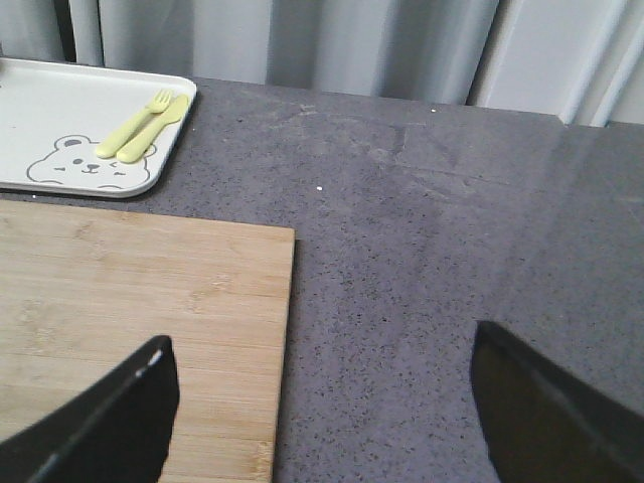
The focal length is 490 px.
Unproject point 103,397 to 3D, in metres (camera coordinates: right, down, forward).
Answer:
(-0.037, 0.029, 0.086)

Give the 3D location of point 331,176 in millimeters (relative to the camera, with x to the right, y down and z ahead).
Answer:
(14, -59, 549)

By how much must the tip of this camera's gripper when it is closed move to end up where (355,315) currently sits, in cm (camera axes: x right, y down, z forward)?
(2.6, 3.6, 27.8)

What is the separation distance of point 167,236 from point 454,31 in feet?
1.639

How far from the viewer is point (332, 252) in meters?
0.451

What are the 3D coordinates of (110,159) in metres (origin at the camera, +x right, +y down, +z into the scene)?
(-0.217, -0.073, 0.519)

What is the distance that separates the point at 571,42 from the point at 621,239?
304 millimetres

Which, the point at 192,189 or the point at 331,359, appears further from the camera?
the point at 192,189

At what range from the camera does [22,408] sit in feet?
0.962

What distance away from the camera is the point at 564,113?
0.720 meters

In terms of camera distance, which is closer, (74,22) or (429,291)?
(429,291)

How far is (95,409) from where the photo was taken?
0.272 feet

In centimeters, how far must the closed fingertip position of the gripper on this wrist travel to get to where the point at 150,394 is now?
4.0

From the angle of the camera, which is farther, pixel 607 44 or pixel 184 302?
pixel 607 44

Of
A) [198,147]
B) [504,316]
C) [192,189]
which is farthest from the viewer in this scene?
[198,147]

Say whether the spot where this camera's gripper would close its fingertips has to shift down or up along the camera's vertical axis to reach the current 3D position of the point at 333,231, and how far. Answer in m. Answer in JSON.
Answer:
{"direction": "up", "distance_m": 0.030}

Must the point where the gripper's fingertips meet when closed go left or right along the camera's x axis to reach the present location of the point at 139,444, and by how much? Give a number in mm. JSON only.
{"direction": "left", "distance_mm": 37}

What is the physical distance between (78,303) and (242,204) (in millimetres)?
182

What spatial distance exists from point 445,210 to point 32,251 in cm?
38.1

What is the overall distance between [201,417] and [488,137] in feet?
1.715

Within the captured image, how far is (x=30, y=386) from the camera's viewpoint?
0.996ft

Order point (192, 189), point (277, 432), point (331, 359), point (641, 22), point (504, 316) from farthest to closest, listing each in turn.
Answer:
point (641, 22), point (192, 189), point (504, 316), point (331, 359), point (277, 432)

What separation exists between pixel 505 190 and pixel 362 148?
0.564ft

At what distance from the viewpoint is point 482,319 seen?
406mm

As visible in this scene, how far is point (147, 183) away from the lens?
18.95 inches

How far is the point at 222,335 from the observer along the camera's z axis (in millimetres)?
346

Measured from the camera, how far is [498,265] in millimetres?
461
